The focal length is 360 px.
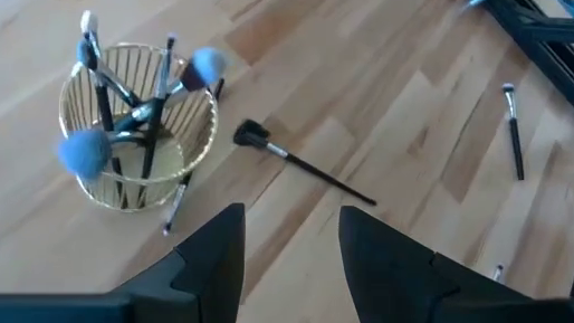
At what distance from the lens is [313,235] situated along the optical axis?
320 millimetres

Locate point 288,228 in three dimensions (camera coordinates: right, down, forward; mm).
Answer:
(1, 58, 311)

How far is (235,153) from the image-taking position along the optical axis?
308 mm

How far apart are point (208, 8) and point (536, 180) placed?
0.449 meters

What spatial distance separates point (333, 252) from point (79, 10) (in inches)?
11.57

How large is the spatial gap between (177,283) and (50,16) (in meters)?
0.301

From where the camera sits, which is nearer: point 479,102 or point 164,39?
point 164,39

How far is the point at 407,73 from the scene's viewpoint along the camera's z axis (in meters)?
0.427

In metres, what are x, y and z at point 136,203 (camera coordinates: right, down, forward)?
(-0.109, 0.031, 0.256)

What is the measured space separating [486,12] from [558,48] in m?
0.119

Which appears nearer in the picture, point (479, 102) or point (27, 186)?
point (27, 186)

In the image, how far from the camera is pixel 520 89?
1.686 feet

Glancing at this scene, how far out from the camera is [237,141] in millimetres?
310

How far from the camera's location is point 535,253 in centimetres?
43.9

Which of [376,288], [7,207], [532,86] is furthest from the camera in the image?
[532,86]

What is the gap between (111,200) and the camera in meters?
0.249

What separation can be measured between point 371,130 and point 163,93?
242 mm

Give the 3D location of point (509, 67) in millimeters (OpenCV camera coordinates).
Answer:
(308, -130, 516)

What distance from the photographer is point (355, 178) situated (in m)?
0.356

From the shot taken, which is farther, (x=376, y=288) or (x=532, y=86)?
(x=532, y=86)

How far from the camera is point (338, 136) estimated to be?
36.1 centimetres

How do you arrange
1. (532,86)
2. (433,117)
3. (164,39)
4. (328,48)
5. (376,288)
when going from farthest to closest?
(532,86) → (433,117) → (328,48) → (164,39) → (376,288)

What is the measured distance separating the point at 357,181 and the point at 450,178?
0.126 meters
